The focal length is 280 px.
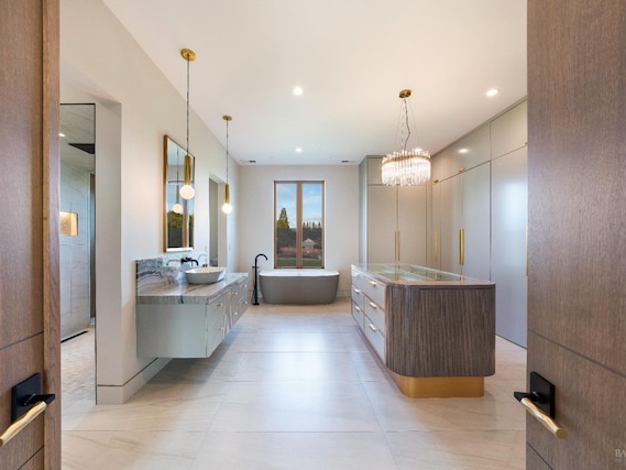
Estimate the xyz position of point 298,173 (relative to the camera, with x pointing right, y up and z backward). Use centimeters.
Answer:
(-35, 144, -645)

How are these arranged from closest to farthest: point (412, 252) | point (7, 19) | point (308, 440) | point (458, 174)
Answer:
point (7, 19) < point (308, 440) < point (458, 174) < point (412, 252)

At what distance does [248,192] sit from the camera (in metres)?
6.36

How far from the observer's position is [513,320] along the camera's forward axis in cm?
367

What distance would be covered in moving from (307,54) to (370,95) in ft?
3.42

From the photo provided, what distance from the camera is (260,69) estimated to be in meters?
2.75

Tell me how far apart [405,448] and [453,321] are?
101cm

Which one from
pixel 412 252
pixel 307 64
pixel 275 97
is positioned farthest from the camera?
pixel 412 252

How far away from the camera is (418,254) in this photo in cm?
591

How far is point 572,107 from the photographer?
0.58m

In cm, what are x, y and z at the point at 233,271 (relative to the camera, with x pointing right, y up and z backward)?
(-172, -78, -591)

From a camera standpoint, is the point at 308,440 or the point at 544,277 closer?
the point at 544,277

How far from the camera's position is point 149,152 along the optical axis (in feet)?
8.38

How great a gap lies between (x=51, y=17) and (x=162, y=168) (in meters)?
2.32

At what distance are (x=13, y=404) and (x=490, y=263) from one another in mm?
4694

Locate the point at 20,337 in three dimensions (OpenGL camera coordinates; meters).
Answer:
(-0.63, -0.22, -0.57)

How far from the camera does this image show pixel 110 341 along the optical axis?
2155mm

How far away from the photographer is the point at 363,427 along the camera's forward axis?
1.99 m

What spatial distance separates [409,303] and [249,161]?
478 cm

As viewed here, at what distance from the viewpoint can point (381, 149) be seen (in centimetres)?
537

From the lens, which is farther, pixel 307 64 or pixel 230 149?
pixel 230 149

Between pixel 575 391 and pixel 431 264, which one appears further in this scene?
pixel 431 264

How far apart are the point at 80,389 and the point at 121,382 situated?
0.60 meters
